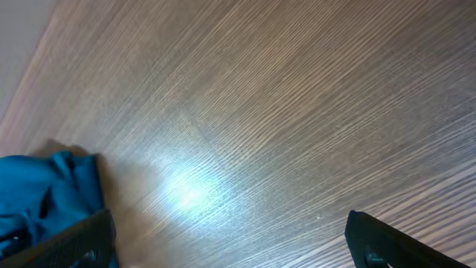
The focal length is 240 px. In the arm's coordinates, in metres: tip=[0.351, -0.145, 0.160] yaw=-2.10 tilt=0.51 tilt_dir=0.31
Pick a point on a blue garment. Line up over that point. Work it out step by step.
Blue garment: pixel (50, 186)
Going straight down, the gripper lands at: (298, 152)
Gap right in the picture ≈ -0.395 m
Gap up in the picture ≈ -0.083 m
Picture right, in the arm's axes = (cos(yaw), sin(yaw)) = (cos(-2.10), sin(-2.10)) = (-0.505, -0.863)
Picture up, in the arm's axes = (-sin(yaw), cos(yaw)) = (0.863, -0.505)
Move = gap right × picture right + gap up × picture up = -0.395 × (-0.505, -0.863) + (-0.083) × (0.863, -0.505) = (0.128, 0.383) m
New position = tip + move = (0.351, -0.145) + (0.128, 0.383) = (0.479, 0.238) m
Distance to move = √(0.128² + 0.383²) = 0.404 m
Lined up to begin with (within 0.02 m)? 0.404 ≥ 0.02, so no
